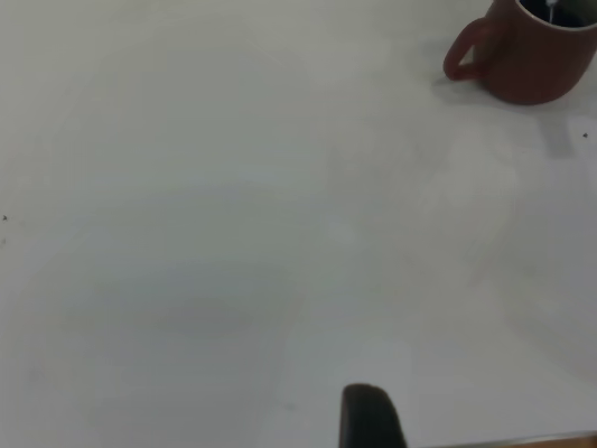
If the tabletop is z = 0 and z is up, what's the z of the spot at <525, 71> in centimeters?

4.5 centimetres

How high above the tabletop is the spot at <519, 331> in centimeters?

0.0 centimetres

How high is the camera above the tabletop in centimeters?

46.3 centimetres

